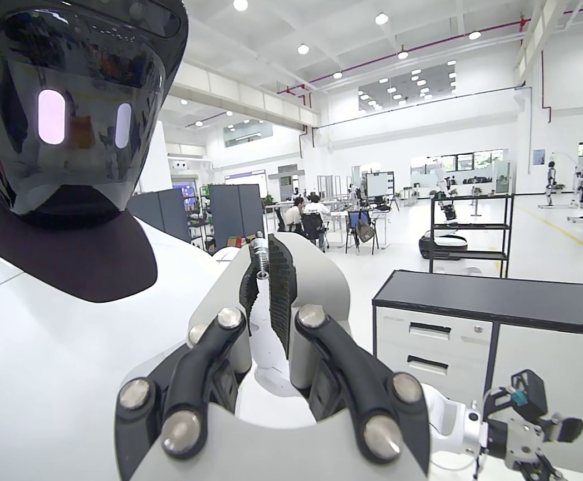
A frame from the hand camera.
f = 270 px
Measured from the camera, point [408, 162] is 6.76 meters away.
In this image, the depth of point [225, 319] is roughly 0.09 meters.
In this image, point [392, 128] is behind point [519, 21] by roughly 2.02 meters.
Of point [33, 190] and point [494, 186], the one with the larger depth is point [494, 186].
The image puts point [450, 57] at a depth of 5.94 meters.
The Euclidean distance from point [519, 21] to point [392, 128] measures 3.04 meters.
